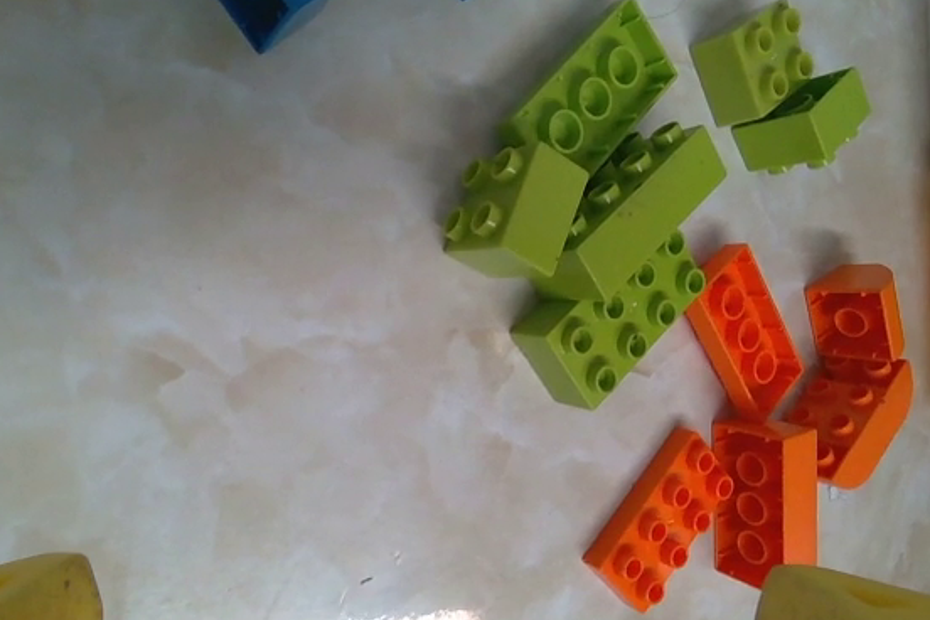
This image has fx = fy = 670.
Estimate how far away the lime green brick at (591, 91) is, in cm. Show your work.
Physical span ≈ 3.0 cm
Edges: (564, 65), (631, 128)
Apparent span = √((631 − 564)² + (128 − 65)²) = 92 px
Depth = focal length × physical span / apparent span = 670 × 3.0 / 92 = 21.8 cm
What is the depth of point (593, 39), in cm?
20.7
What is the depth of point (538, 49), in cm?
21.0
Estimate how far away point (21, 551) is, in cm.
15.7
